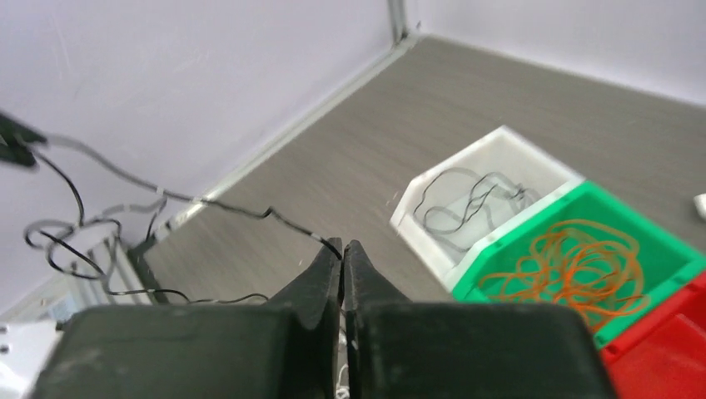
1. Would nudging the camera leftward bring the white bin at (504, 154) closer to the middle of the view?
no
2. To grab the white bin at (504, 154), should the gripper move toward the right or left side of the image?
right
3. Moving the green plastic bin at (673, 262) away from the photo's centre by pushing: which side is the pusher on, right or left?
left
